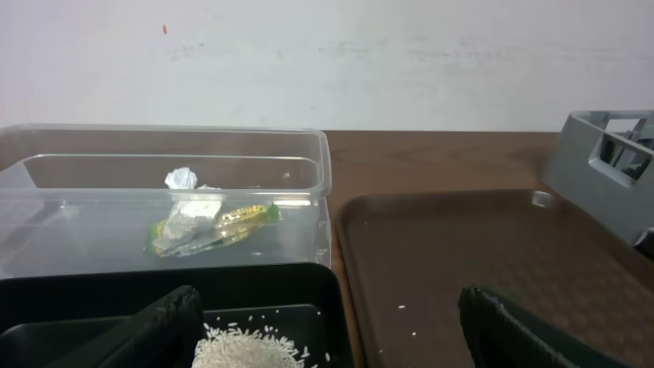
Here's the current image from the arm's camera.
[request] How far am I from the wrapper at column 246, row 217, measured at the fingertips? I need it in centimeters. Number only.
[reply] 20.3
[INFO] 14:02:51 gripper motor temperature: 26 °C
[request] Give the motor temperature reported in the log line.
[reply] 26 °C
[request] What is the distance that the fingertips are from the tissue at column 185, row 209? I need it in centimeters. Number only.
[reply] 22.0
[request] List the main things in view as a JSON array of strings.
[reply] ["clear bin", "crumpled white item", "yellow-and-green wrapper", "black tray", "white rice-like grains", "brown tray", "grey object with a cutout", "brown tabletop", "white wall", "black gripper fingers"]
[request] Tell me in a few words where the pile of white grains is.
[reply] In the black tray
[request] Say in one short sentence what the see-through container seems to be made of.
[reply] It seems to be made of clear plastic.
